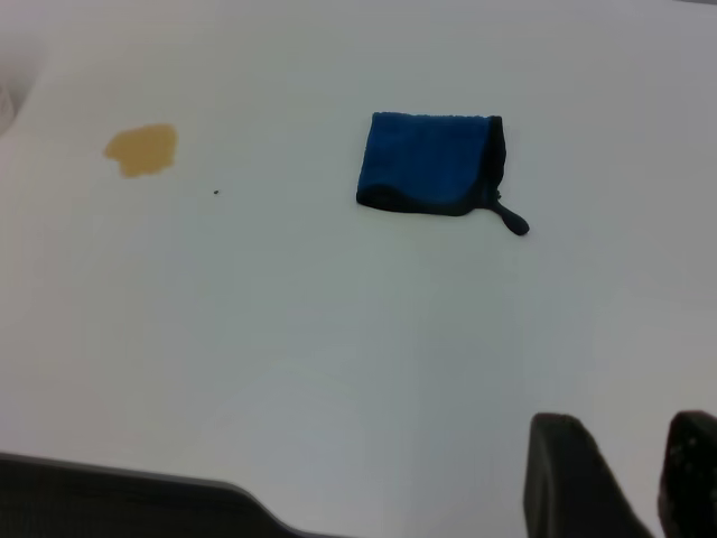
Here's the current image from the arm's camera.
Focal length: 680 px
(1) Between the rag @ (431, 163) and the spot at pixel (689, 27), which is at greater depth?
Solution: the spot at pixel (689, 27)
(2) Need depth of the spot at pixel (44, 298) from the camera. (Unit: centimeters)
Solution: approximately 54.1 cm
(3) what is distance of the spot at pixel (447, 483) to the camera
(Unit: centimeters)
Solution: approximately 46.5 cm
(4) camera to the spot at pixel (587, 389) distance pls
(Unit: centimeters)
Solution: approximately 50.2 cm
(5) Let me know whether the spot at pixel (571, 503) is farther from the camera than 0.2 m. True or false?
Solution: false
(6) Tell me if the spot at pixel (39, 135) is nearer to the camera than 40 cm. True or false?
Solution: false
